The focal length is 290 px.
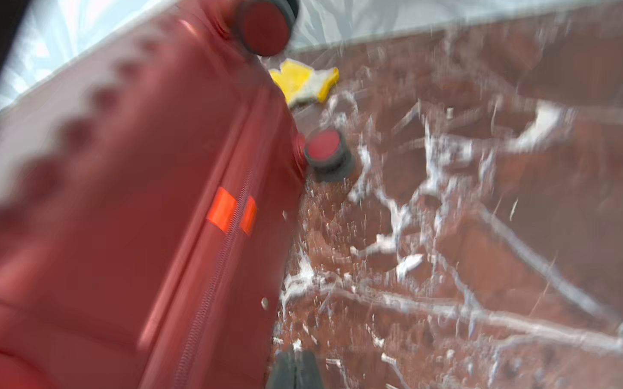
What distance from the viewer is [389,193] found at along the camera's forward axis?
0.344m

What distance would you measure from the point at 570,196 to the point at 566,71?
0.165m

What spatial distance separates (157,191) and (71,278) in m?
0.068

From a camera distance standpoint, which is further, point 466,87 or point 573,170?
point 466,87

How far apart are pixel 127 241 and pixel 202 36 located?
0.177m

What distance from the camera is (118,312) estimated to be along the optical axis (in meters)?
0.150

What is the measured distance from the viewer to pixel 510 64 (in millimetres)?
385

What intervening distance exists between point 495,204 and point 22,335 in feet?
1.136

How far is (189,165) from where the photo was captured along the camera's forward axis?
0.699ft

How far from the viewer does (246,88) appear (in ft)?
0.965

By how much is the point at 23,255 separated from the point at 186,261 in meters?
0.083

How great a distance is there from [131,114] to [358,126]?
321 mm

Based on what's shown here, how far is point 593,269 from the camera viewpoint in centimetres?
22.6

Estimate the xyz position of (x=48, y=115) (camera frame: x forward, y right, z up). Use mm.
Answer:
(173, -165, 46)

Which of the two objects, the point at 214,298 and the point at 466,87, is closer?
the point at 214,298

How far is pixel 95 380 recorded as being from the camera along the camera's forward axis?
0.133m

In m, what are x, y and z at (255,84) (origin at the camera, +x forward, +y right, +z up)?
(0.308, -0.060, 0.110)

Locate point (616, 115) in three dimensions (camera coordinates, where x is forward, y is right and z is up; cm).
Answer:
(28.9, 28.6, 6.9)

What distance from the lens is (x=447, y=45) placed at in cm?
46.4

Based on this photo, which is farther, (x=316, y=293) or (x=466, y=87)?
(x=466, y=87)

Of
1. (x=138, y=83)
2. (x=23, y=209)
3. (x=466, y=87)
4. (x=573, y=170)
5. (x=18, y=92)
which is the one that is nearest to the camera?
(x=23, y=209)

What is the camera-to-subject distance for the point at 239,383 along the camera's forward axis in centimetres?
22.3

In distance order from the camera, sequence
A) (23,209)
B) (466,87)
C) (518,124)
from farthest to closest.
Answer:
(466,87) → (518,124) → (23,209)
